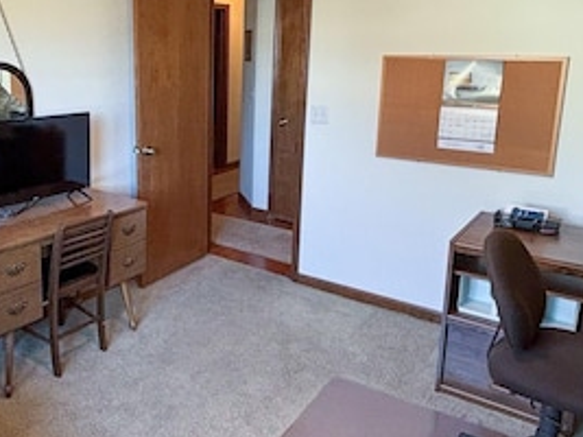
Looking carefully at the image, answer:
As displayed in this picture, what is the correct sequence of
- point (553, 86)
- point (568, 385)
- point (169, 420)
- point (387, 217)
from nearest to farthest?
1. point (568, 385)
2. point (169, 420)
3. point (553, 86)
4. point (387, 217)

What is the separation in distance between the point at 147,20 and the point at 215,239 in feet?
6.47

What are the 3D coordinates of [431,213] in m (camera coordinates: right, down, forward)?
(0.76, -0.05, 3.46)

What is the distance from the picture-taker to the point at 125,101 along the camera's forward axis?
3.52m

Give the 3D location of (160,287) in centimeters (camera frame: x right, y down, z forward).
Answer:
(-92, 45, 375)

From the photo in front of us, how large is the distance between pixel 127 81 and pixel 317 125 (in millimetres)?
1269

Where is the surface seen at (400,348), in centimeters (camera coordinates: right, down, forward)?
(54, 68, 326)

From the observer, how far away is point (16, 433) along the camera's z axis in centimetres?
227

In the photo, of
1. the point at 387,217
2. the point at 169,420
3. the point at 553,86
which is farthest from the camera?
the point at 387,217

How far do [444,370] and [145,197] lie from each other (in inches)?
79.0

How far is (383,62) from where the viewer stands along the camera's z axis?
133 inches

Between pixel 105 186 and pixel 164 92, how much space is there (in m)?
0.73

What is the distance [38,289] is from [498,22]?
105 inches

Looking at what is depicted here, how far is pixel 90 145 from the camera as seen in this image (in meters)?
3.23

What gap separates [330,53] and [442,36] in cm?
65

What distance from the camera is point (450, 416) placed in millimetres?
2736

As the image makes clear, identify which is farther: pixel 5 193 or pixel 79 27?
pixel 79 27

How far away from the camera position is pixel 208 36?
3.88 meters

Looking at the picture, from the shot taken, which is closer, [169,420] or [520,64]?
[169,420]

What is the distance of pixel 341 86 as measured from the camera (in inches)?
139

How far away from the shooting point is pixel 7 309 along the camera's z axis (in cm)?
238

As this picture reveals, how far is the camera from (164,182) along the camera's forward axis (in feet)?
12.3

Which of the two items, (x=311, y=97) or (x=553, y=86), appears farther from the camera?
(x=311, y=97)
